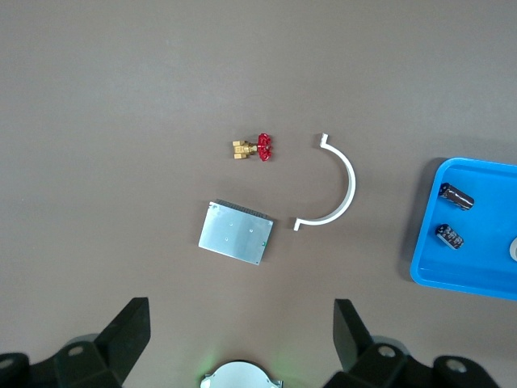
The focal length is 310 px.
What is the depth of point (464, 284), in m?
0.636
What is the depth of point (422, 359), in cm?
70.3
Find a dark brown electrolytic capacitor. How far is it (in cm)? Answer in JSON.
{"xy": [464, 201], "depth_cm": 58.6}
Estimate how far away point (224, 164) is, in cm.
63.7
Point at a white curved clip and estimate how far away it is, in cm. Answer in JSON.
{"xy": [350, 191], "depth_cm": 60.9}
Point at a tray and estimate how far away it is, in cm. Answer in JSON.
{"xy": [481, 268], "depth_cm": 64.8}
